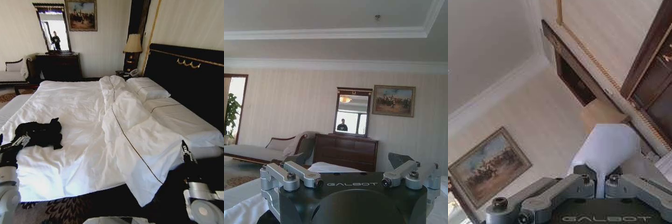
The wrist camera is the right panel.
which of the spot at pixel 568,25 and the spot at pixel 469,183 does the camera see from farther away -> My answer is the spot at pixel 469,183.
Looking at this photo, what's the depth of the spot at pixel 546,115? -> Approximately 3.96 m.
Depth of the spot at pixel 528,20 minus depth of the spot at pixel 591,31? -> Something like 1.18 m.
